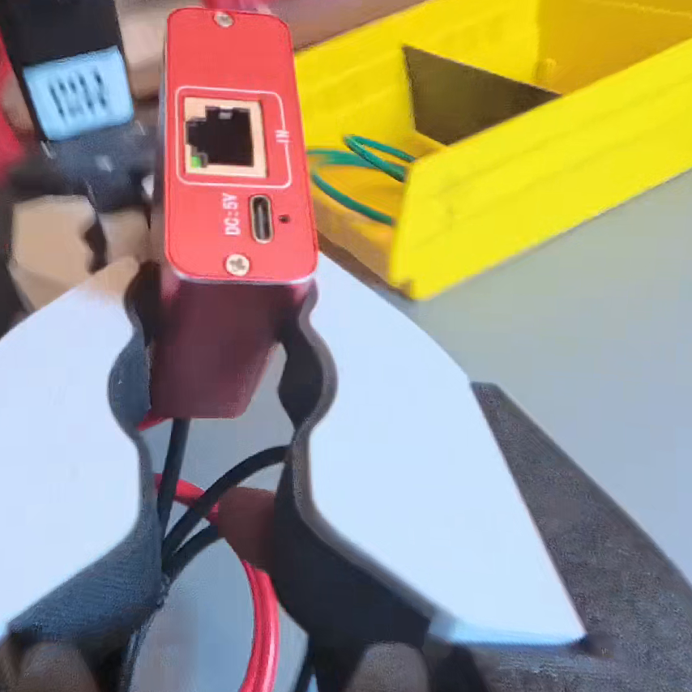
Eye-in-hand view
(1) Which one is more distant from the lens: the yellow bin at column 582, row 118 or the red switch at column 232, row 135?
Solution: The yellow bin
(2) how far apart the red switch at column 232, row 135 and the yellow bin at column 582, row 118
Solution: 33.0 cm
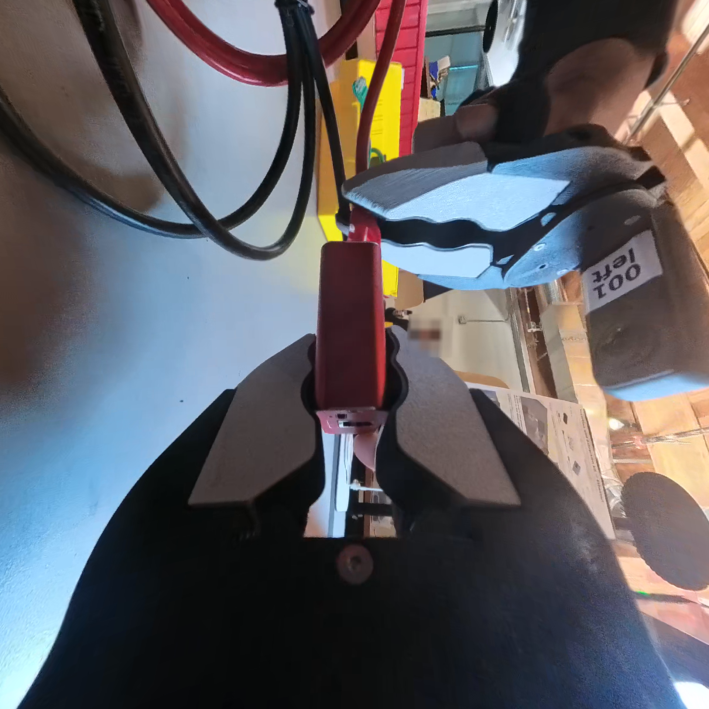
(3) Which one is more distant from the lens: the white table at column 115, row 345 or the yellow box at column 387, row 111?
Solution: The yellow box
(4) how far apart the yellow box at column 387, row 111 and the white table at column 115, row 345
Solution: 49.8 cm
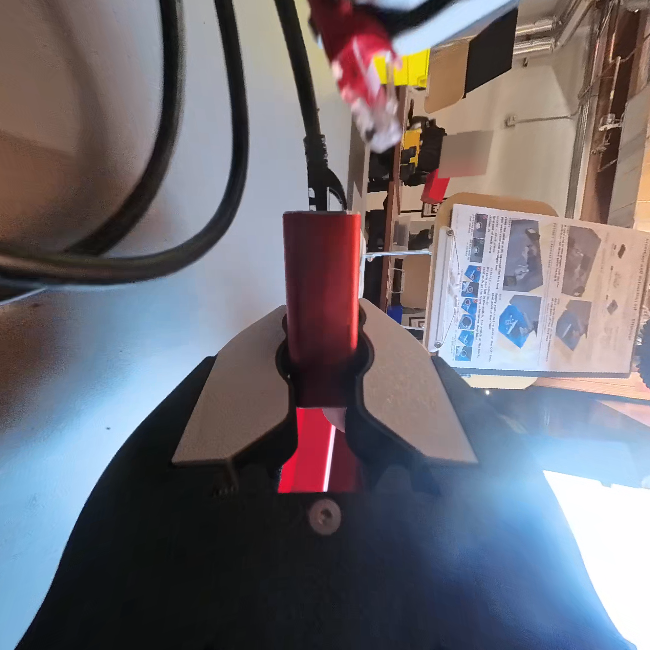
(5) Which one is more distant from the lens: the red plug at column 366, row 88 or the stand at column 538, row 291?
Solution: The stand
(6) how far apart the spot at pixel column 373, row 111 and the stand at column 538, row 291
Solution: 57.0 cm
